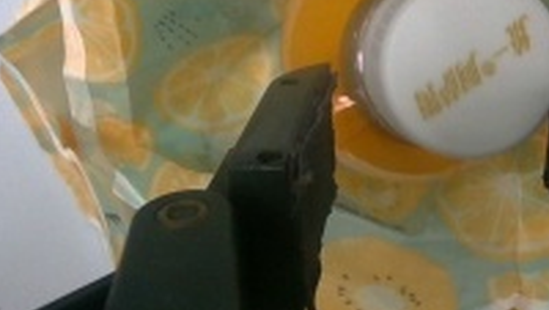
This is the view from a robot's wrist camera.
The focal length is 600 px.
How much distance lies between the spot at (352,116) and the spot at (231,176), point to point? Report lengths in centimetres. 3.8 centimetres
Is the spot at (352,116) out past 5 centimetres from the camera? yes
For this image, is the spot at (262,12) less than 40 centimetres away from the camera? yes
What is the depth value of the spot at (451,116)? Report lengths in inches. 3.4 inches
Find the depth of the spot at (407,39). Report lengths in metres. 0.079 metres
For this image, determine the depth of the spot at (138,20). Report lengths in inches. 7.7 inches
